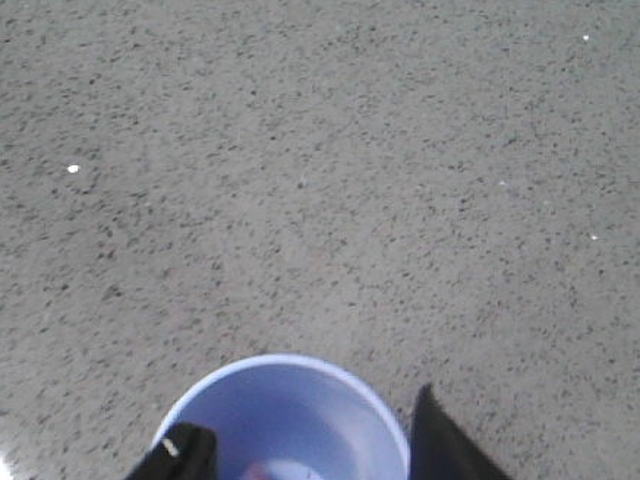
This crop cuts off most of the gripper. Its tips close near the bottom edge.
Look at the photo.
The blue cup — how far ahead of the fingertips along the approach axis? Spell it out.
thirteen centimetres
